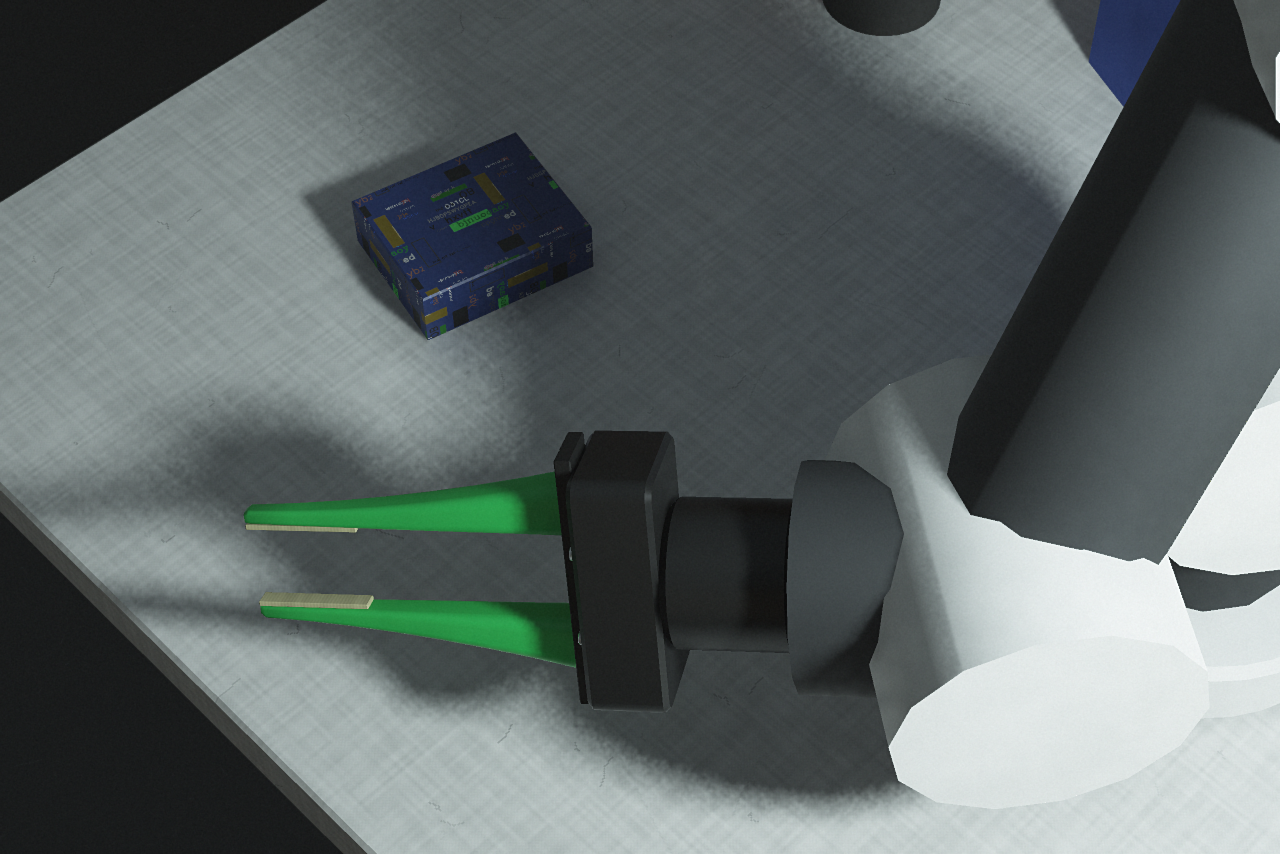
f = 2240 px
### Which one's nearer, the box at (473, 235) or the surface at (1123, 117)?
The surface at (1123, 117).

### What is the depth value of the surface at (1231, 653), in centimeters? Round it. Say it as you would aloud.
Eighty-five centimetres.

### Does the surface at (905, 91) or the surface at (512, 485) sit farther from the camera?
The surface at (905, 91).

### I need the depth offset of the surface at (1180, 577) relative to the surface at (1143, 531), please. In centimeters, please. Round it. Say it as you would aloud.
Fourteen centimetres.

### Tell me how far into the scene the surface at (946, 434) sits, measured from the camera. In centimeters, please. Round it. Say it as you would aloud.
Seventy-four centimetres.

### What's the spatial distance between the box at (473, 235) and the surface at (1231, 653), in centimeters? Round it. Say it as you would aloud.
Thirty-seven centimetres.

